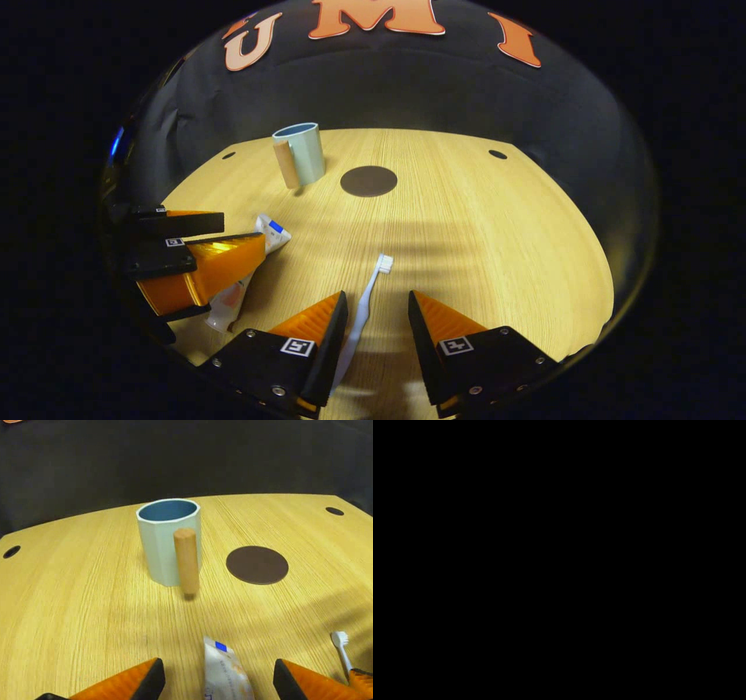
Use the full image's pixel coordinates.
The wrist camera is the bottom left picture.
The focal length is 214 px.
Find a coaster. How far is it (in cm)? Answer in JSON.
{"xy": [257, 564], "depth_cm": 31.3}
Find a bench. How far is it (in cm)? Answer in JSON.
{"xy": [53, 609], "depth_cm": 24.1}
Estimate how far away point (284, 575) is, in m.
0.29
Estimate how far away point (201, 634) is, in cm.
22.2
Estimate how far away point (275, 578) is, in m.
0.29
